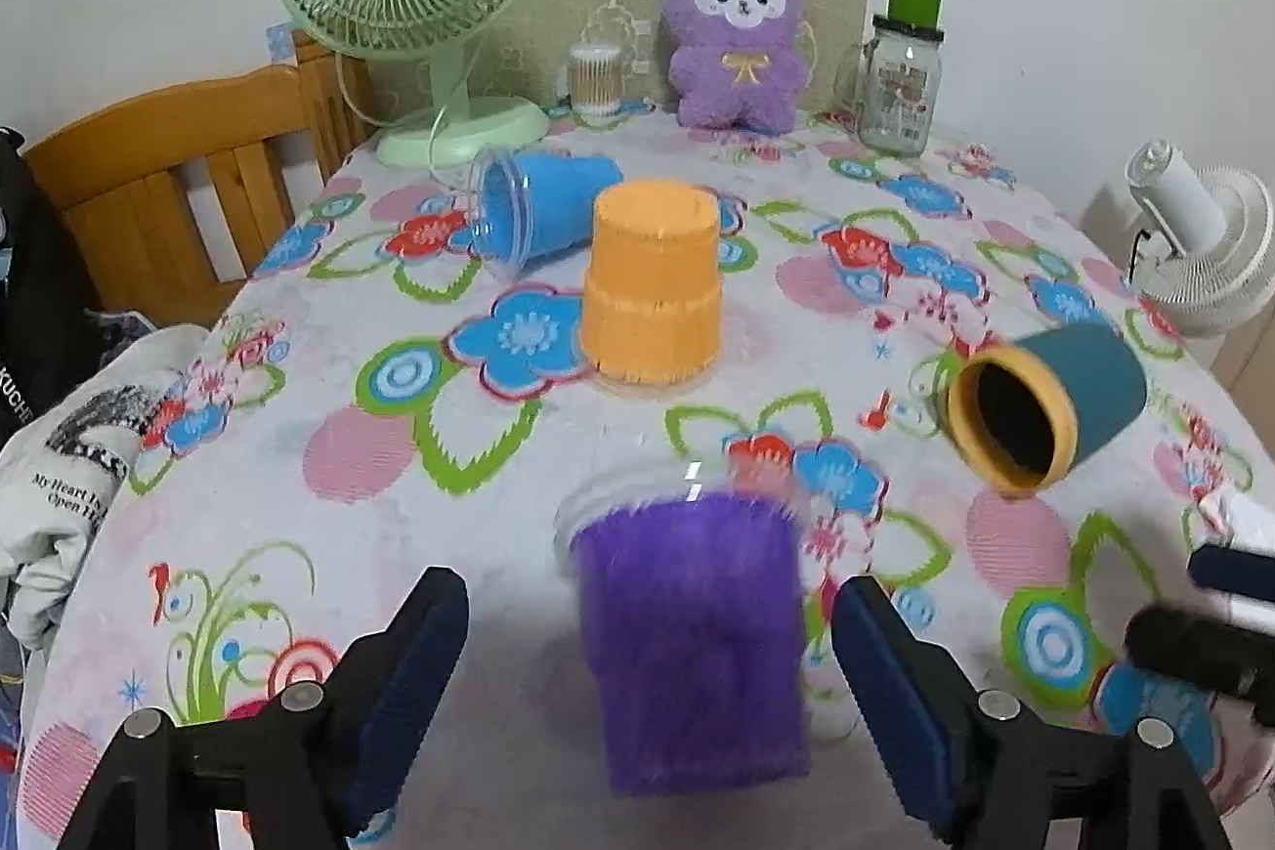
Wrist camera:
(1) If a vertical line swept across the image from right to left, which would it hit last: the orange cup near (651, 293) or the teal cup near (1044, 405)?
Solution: the orange cup
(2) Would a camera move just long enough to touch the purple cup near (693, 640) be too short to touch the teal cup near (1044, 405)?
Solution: yes
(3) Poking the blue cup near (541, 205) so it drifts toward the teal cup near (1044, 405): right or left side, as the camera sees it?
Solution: left
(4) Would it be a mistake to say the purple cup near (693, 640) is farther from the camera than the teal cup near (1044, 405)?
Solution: yes
